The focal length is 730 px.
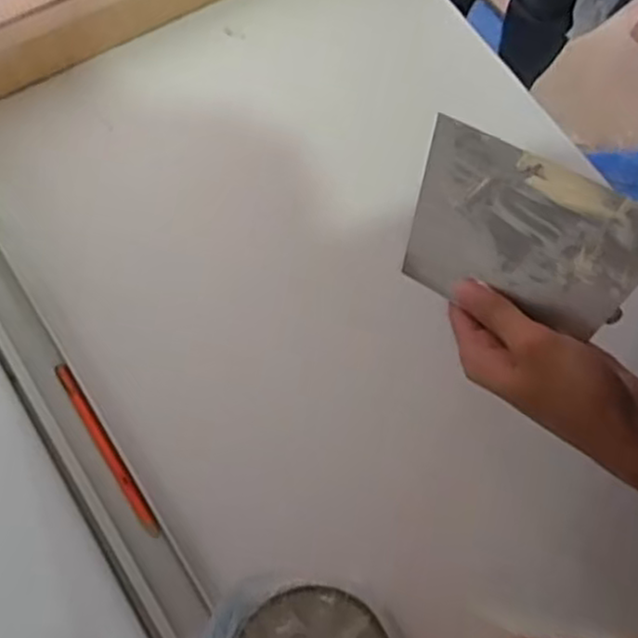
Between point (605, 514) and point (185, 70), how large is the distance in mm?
502

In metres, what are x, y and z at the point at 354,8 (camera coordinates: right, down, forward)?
(0.033, -0.290, 0.668)

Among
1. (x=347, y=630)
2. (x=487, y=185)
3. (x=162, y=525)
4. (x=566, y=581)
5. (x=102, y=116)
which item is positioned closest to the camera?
(x=347, y=630)

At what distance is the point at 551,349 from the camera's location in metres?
0.391

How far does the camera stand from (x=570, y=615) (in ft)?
1.730

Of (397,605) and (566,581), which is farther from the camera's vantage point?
(566,581)

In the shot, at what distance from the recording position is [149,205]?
601mm

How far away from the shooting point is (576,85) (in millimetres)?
1701

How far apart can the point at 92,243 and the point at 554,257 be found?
14.06 inches

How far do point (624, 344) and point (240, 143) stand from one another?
0.371m

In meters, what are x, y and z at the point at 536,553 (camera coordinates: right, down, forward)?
(0.158, 0.170, 0.549)

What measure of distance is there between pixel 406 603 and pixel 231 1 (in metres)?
0.521

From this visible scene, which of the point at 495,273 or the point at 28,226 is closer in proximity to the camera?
the point at 495,273

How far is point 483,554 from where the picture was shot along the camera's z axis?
0.539 m

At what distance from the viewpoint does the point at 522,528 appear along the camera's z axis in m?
0.557

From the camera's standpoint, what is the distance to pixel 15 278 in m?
0.551

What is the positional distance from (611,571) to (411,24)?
0.489 metres

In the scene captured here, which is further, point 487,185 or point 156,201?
point 156,201

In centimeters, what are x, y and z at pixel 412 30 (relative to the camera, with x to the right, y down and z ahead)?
(8.7, -26.9, 67.0)

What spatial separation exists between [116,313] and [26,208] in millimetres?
112

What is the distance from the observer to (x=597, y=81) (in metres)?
1.705

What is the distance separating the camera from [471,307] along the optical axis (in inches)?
16.89

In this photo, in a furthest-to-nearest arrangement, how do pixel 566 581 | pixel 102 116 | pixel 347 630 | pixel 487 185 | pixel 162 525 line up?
pixel 102 116 > pixel 566 581 > pixel 162 525 > pixel 487 185 > pixel 347 630
